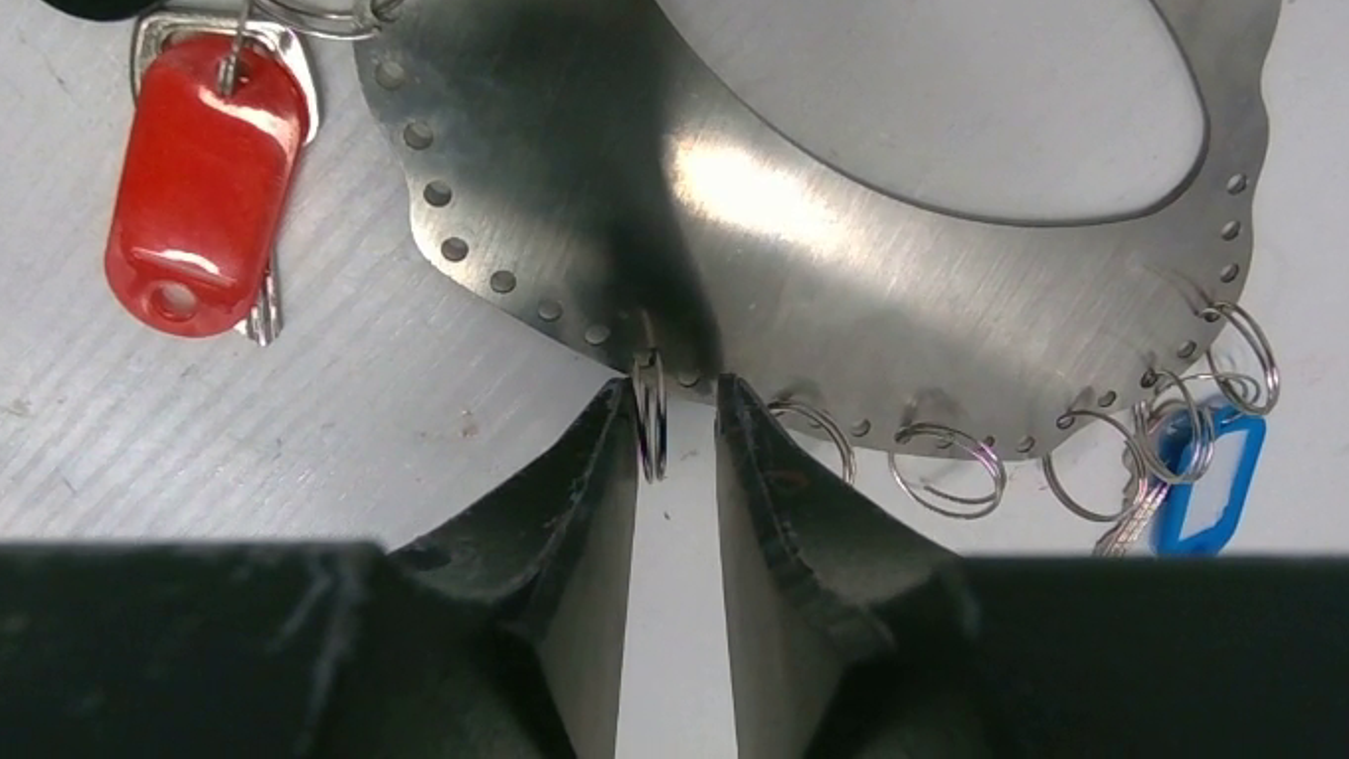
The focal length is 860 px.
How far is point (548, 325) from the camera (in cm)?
15.0
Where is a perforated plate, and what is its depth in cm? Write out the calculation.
Pixel: (626, 210)
Opposite edges: (390, 134), (1264, 134)
Size in the image = 1264 - 390 = 874 px
Real size ~ 15.8 cm
Distance from the camera = focal length * real size / size in the image = 860 * 15.8 / 874 = 15.5 cm
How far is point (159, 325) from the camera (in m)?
0.133
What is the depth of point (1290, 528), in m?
0.213
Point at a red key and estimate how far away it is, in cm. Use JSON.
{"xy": [216, 145], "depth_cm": 12.5}
